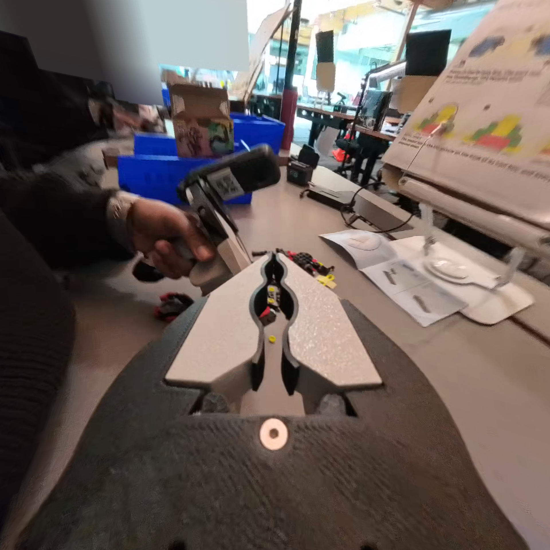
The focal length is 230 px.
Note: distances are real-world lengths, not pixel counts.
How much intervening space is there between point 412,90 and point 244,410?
2.246 meters

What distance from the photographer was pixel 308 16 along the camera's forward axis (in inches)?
177.07

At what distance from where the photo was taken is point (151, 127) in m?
0.876

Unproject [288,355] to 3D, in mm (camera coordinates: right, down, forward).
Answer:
(4, 25, 73)

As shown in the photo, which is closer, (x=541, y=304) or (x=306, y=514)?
(x=306, y=514)

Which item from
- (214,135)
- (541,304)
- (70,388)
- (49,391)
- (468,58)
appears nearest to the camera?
(49,391)

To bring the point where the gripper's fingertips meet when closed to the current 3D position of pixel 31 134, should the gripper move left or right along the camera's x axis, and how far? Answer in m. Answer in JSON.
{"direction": "left", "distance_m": 0.840}

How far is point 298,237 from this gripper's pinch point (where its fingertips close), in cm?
34.1

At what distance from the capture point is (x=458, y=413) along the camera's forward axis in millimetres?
236

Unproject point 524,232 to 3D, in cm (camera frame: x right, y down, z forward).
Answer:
(28.0, -4.7, 25.9)

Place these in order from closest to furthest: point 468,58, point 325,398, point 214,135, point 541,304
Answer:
point 325,398 → point 468,58 → point 541,304 → point 214,135

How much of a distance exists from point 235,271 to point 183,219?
0.271ft

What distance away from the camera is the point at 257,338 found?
7.7 cm

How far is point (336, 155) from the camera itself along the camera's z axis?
3783 mm

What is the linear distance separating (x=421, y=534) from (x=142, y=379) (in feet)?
0.223

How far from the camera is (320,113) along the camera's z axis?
8.474 feet

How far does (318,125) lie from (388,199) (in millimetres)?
1391

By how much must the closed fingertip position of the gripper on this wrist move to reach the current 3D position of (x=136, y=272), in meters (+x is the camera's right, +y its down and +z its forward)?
(-0.158, 0.012, 0.109)

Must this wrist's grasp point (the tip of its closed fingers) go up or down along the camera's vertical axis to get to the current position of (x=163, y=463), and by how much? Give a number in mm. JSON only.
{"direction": "down", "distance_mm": 52}

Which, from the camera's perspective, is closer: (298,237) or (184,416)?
(184,416)

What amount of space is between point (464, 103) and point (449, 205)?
0.504 ft

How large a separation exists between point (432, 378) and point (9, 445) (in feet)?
1.239

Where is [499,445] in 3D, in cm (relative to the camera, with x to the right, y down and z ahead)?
(21.0, 16.0, 21.6)

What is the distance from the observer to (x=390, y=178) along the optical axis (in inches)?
16.11

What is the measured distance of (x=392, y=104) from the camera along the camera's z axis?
181.9cm

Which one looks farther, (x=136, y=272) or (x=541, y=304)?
(x=541, y=304)

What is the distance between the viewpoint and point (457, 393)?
252 mm
